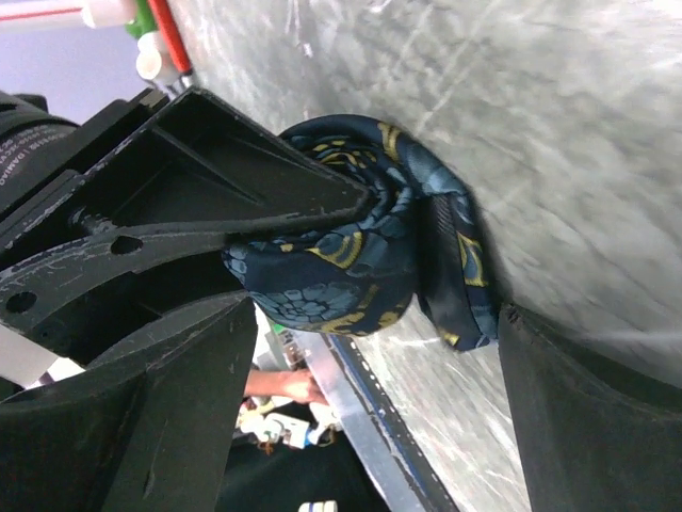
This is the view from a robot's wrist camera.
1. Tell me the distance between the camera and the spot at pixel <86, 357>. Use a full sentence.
In this image, the depth of the spot at pixel <86, 357> is roughly 18.9 centimeters.
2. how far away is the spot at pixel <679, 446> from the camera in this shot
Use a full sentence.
The distance from the camera to the spot at pixel <679, 446> is 4.8 centimeters.
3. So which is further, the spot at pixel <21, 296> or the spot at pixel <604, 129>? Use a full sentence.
Between the spot at pixel <21, 296> and the spot at pixel <604, 129>, the more distant from the lens is the spot at pixel <21, 296>.
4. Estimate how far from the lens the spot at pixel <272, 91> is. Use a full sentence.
The distance between the lens and the spot at pixel <272, 91> is 28.5 centimeters.
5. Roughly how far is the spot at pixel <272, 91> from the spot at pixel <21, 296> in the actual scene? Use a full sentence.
The distance separating the spot at pixel <272, 91> and the spot at pixel <21, 296> is roughly 18.2 centimeters.
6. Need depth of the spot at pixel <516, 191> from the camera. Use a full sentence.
The camera sees the spot at pixel <516, 191> at a depth of 11.6 centimeters.
